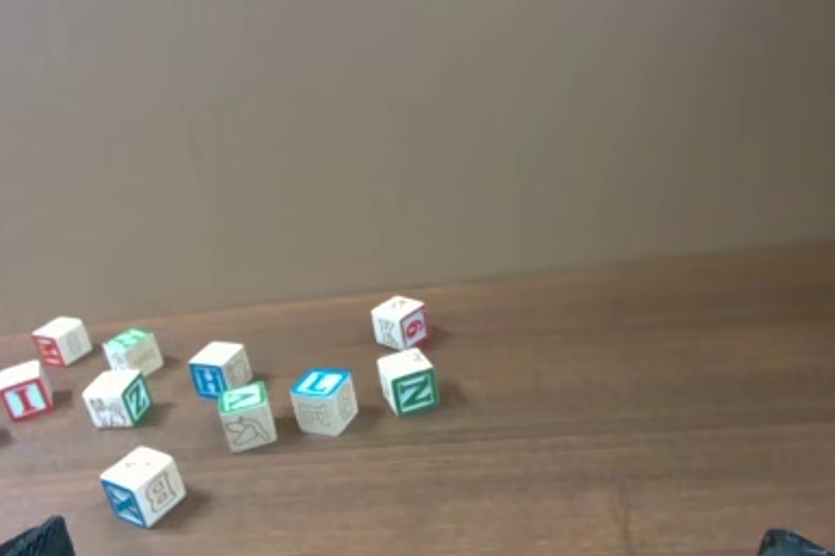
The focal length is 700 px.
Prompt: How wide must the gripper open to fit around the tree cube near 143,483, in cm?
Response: 4.3

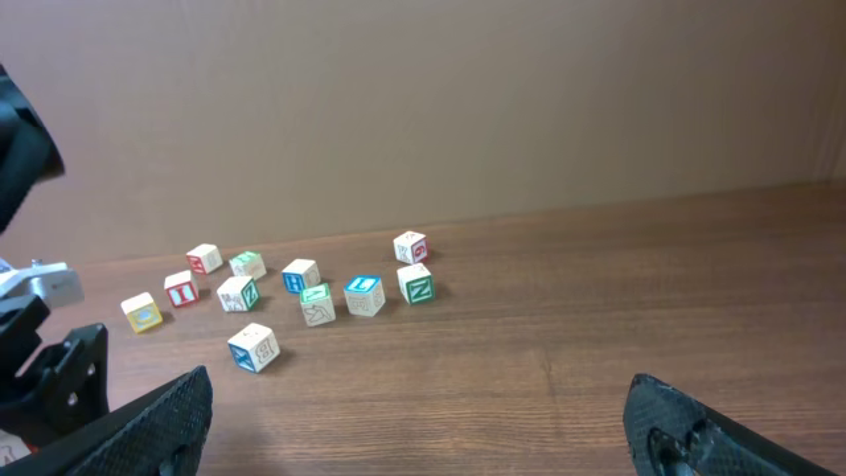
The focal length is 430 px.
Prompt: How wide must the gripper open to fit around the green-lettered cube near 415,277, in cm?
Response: 3.5

